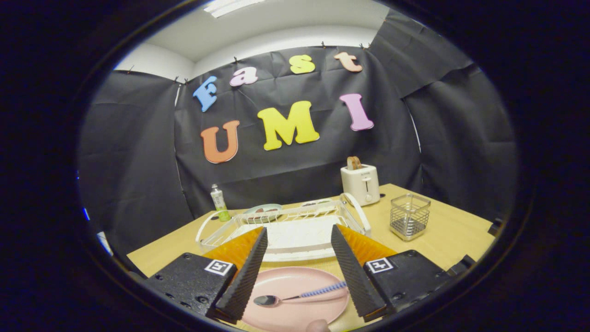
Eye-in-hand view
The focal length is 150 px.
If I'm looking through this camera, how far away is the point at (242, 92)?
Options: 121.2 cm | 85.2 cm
85.2 cm
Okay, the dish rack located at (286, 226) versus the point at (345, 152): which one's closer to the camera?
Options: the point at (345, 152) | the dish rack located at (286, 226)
the dish rack located at (286, 226)
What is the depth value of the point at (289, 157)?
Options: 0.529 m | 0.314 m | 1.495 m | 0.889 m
0.889 m
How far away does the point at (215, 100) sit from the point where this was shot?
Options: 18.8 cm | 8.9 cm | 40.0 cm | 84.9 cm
84.9 cm
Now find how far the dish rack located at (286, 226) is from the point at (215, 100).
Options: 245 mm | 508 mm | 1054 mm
1054 mm
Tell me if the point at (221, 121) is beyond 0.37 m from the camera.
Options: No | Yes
Yes
